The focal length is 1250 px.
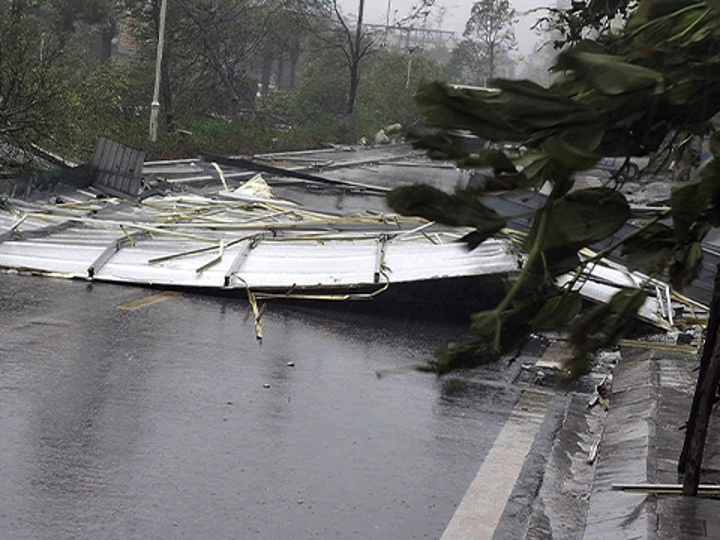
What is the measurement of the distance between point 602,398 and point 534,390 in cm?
66

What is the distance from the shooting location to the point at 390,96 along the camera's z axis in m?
68.5

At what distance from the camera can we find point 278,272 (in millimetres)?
14535

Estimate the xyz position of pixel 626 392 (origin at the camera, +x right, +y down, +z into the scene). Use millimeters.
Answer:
(2254, 1035, 10563)

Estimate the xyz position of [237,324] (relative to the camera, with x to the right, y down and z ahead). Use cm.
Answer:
(-128, 57, 1310)

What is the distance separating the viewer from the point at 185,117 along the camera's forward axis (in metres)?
44.9

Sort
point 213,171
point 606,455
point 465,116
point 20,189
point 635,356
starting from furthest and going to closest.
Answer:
1. point 213,171
2. point 20,189
3. point 635,356
4. point 606,455
5. point 465,116

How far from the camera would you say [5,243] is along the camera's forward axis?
1591 cm

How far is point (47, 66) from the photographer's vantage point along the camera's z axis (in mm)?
21506

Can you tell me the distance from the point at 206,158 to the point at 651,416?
18.5m

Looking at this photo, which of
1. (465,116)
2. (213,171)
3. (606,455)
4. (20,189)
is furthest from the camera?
(213,171)

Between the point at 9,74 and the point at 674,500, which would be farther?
the point at 9,74

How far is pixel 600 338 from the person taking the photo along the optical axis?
3.85 m

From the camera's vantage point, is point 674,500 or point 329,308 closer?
point 674,500

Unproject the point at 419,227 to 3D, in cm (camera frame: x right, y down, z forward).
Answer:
(76, -55, 1604)

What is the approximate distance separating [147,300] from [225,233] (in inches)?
110

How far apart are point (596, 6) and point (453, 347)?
22.5ft

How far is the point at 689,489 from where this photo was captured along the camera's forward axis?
23.2 feet

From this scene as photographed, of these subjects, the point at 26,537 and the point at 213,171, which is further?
the point at 213,171

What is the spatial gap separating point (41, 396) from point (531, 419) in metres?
3.80

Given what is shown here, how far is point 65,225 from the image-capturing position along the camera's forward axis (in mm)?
16949

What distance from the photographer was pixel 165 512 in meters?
7.00

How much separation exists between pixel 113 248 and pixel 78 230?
4.12ft
